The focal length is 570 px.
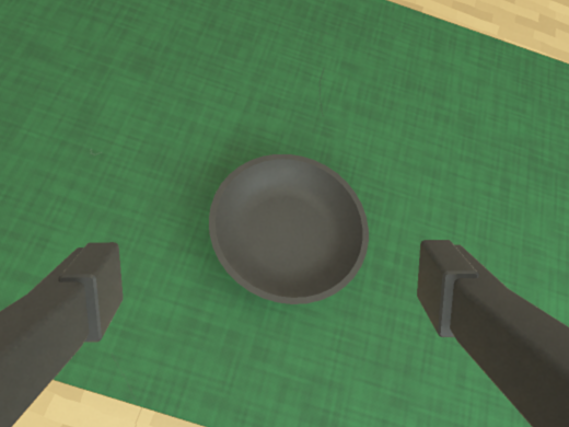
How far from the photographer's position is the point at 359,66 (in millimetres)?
340

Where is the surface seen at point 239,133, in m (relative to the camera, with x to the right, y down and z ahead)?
(-0.024, -0.043, 0.305)

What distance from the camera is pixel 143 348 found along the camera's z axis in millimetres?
251

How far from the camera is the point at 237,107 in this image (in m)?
0.311

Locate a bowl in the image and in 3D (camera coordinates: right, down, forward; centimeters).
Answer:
[288,229], at (0.2, 0.8, 28.2)

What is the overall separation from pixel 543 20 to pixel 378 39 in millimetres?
129

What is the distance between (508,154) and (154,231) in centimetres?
20.6

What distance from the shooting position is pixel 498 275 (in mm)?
298

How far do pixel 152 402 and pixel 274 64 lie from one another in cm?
19.3

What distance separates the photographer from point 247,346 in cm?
25.9

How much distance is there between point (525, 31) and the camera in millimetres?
381

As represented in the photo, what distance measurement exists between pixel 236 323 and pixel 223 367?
20mm

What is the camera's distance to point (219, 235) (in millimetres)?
265

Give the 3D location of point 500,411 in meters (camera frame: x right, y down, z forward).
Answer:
(0.100, 0.092, 0.268)

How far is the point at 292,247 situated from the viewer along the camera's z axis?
10.97 inches
